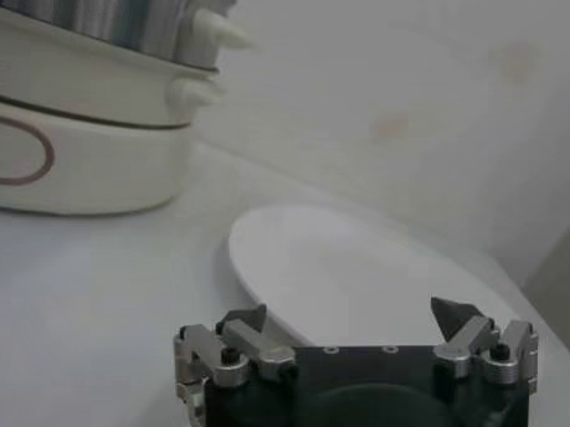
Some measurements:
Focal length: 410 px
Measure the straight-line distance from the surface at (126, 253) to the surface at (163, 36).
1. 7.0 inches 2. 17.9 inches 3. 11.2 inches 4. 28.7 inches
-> 1
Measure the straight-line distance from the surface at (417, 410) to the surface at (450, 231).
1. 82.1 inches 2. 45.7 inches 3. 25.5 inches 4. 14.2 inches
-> 3
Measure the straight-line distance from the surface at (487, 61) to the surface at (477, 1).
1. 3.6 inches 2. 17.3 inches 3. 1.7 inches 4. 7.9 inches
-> 1
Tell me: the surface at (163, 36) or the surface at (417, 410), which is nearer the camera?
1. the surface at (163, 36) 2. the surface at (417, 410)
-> 2
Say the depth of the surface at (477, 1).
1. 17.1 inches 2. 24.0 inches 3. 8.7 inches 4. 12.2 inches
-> 2
